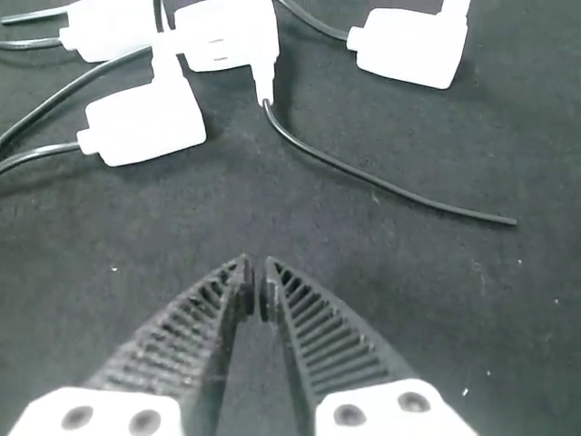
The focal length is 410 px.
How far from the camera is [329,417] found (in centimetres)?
7.3

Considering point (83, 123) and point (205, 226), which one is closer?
point (205, 226)

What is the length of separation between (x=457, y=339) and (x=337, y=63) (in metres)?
0.144

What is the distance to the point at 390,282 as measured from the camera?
16.8 centimetres

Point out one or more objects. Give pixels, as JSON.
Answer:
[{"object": "thin cord", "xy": [381, 182]}]

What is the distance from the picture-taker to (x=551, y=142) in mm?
190

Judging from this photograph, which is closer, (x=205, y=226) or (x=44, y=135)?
(x=205, y=226)

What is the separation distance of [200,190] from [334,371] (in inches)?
4.85

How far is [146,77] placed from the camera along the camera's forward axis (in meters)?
0.218

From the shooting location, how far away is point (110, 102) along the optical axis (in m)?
0.189

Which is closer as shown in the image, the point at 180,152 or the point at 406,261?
the point at 406,261

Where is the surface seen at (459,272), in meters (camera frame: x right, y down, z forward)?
(0.071, 0.025, 0.168)

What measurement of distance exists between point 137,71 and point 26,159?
71 millimetres

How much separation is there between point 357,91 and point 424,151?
0.151 ft

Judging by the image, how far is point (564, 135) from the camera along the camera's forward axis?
19.1 cm

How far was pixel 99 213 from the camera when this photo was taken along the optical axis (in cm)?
18.7

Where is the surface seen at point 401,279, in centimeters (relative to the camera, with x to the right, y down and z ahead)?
(4.7, 2.7, 16.8)

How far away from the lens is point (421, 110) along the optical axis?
7.91 inches
